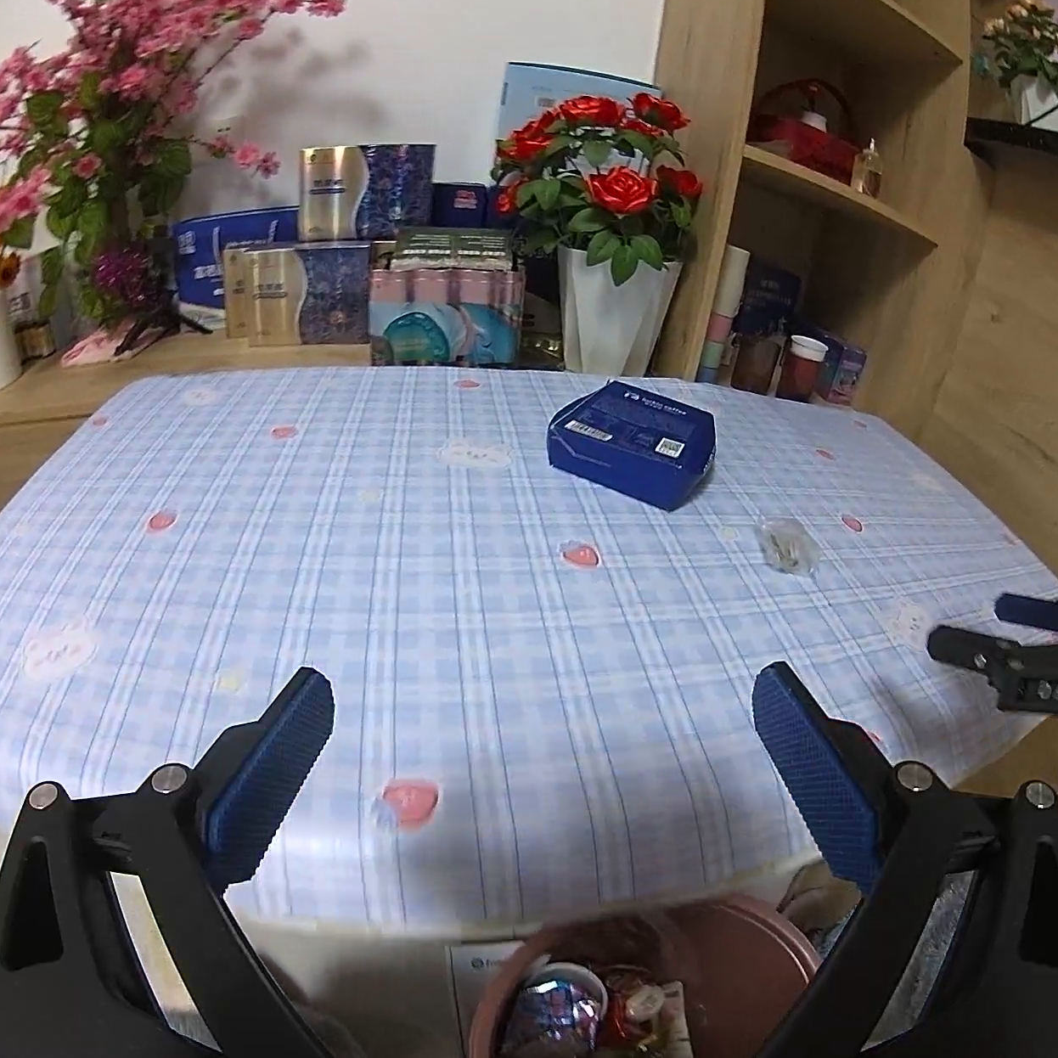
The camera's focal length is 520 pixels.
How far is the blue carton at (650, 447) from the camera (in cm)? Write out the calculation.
Actual size ≈ 14.4 cm
Edge pixels: (555, 413), (709, 469)
Size in pixels = √((709 - 555)² + (469 - 413)²) = 164 px
Depth = focal length × actual size / size in pixels = 520 × 14.4 / 164 = 45.7 cm
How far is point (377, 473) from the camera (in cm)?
42.0
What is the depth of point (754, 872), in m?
0.199
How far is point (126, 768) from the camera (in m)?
0.176
